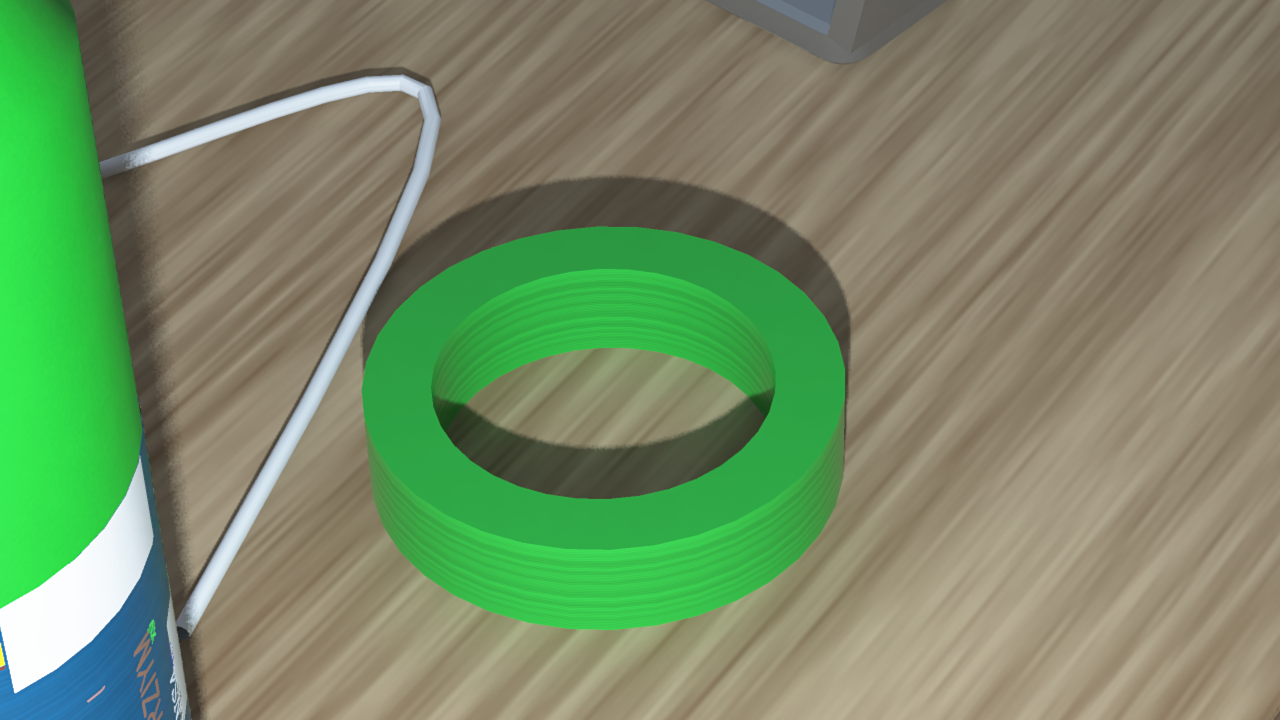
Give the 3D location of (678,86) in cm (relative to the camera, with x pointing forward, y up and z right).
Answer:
(87.8, 7.0, 1.0)

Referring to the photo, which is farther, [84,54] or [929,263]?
[84,54]

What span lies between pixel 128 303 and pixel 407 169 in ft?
0.265

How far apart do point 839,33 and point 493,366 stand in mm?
143

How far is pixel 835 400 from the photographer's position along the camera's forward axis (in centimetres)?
75.1

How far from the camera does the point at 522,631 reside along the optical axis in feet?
2.411

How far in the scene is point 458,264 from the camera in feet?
2.590

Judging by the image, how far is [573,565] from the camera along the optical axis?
0.722 m

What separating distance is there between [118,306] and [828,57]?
0.375 m

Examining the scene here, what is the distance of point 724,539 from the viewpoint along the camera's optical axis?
28.59 inches

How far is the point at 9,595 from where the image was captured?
0.526 m

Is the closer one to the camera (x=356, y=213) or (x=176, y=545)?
(x=176, y=545)

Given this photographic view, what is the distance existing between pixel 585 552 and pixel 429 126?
17.7 cm

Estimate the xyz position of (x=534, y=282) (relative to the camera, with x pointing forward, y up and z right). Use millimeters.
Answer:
(785, 18, -24)

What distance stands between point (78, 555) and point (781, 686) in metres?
0.223

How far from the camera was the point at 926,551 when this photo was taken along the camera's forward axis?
750 millimetres

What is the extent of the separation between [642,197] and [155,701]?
0.299 meters

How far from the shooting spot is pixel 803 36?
2.895ft

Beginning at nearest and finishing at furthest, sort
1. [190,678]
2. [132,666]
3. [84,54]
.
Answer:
[132,666]
[190,678]
[84,54]

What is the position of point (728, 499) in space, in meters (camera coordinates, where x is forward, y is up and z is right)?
(0.729, -0.030, 0.019)

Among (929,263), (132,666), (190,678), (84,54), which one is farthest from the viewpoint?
(84,54)

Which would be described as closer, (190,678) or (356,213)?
(190,678)

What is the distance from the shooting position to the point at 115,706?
22.03 inches
